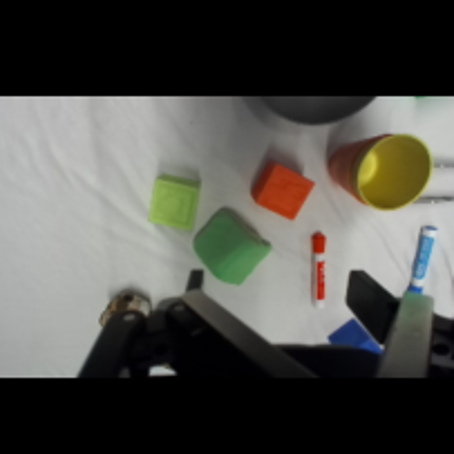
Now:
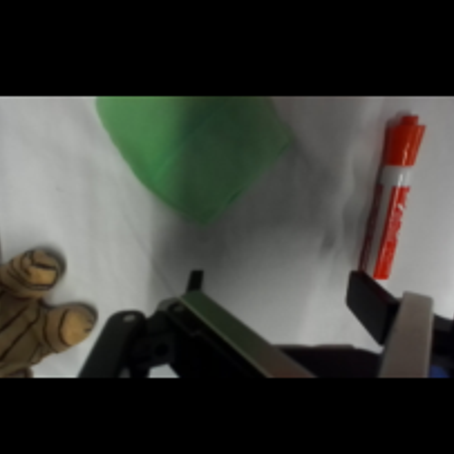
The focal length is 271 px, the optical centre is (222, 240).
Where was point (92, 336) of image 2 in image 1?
hidden
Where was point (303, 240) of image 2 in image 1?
[283, 286]
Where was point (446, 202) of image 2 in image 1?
[344, 264]
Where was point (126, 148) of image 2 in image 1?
[211, 269]
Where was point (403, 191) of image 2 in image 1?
[322, 263]
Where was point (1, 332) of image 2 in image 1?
hidden
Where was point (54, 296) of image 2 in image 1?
hidden
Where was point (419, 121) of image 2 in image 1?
[323, 235]
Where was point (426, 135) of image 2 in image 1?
[327, 240]
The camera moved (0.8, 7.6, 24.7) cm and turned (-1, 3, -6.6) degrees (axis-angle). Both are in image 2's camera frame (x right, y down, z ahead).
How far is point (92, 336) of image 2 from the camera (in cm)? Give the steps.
Same point in image 1: hidden, so can't triangulate
Estimated depth ≈ 21.7 cm
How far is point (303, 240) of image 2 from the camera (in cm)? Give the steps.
Same point in image 1: (283, 286)
Lens distortion: small
Without the rotation = (283, 286) rotated by (1, -3, 6.6) degrees = (263, 287)
Shift in y = 287 - 240 = 47 px
Pixels from centre = 287 - 240 = 47 px
Depth = (focal length · move down - pixels from centre · move ahead) / shift = (271 · 7.6 - 47 · 24.7) / 47 = (2059.6 - 1160.9) / 47 = 898.7 / 47 = 19.1 cm
